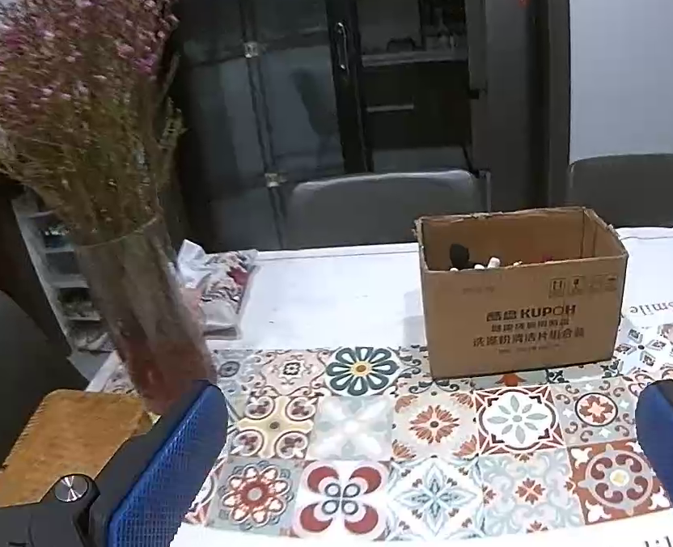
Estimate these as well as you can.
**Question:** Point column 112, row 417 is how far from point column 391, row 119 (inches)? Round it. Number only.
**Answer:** 130

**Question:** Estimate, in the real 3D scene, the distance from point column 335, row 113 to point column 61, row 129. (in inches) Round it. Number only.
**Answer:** 56

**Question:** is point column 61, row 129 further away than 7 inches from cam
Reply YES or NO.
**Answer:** YES.

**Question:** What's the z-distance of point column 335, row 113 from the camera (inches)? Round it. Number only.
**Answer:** 68

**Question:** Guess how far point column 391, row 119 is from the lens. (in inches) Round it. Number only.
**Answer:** 136

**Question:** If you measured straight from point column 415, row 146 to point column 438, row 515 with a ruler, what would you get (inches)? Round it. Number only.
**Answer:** 132

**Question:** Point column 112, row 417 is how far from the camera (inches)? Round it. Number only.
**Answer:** 19

